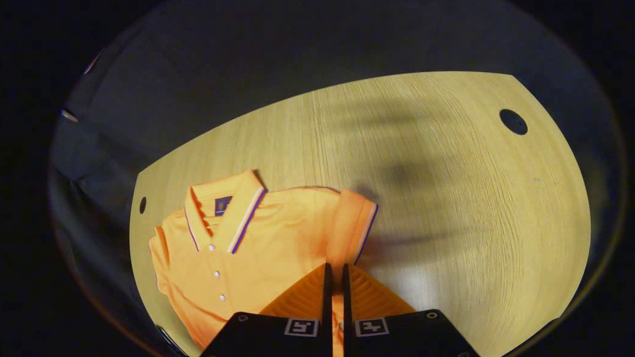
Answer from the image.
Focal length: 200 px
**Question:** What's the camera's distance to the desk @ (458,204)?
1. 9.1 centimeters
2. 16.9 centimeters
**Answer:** 2

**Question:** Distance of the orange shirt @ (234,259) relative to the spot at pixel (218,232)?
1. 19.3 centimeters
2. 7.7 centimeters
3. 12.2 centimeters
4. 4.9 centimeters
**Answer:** 4

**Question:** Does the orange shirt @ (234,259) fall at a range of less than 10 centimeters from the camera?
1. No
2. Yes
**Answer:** 1

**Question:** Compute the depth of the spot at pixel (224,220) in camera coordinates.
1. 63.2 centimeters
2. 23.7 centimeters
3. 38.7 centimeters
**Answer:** 2

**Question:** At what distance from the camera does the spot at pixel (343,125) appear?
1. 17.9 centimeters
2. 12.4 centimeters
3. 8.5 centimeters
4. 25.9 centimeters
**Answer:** 4

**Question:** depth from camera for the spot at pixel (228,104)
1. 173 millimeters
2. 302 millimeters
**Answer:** 2

